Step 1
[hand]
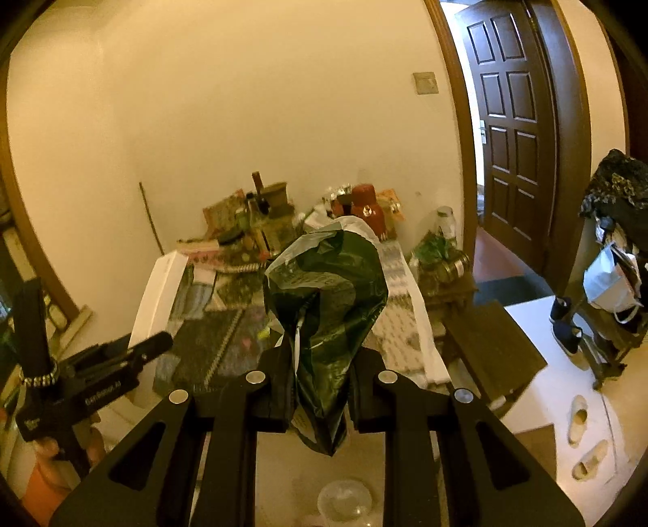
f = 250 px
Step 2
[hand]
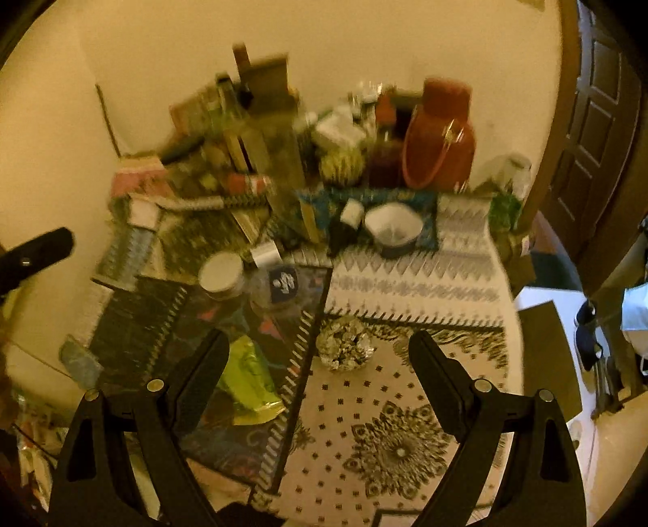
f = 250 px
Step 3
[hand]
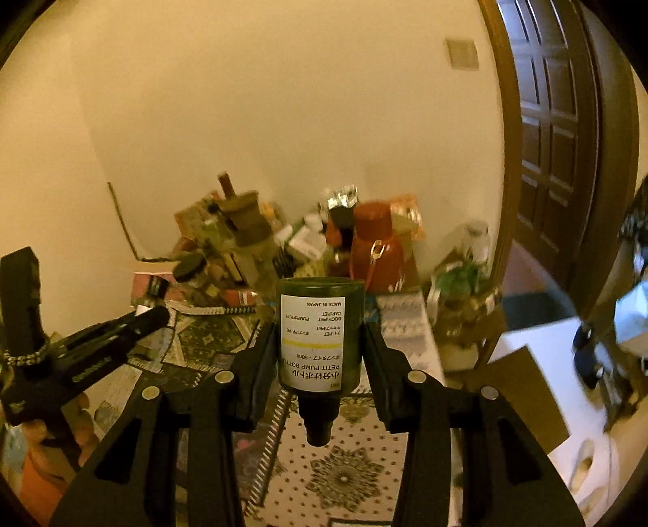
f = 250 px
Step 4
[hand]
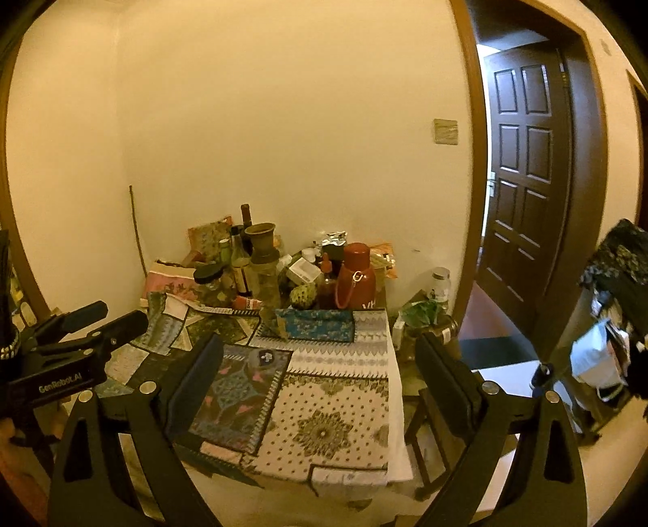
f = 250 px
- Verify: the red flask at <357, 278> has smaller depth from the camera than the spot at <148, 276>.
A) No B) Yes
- B) Yes
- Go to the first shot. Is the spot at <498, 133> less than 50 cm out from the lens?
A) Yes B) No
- B) No
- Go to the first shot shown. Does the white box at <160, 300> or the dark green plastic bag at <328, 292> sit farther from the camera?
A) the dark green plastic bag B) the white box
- B) the white box
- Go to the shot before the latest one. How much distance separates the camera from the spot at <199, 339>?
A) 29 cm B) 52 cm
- B) 52 cm
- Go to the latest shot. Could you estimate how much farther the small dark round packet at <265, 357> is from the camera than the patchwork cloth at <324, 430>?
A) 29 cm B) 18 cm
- B) 18 cm
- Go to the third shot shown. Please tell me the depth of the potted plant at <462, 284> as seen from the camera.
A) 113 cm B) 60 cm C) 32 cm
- B) 60 cm
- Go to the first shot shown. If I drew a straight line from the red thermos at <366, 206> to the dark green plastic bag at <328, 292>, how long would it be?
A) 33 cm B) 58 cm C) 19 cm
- B) 58 cm
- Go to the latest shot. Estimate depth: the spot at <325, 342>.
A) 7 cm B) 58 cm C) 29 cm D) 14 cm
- B) 58 cm
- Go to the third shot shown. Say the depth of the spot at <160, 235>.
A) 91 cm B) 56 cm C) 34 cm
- A) 91 cm
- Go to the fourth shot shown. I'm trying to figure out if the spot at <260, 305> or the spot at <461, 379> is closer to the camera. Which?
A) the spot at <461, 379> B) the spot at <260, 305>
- A) the spot at <461, 379>
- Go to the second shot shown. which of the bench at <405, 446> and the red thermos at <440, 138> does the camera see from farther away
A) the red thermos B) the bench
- A) the red thermos
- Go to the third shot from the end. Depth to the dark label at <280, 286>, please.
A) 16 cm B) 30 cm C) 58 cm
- B) 30 cm
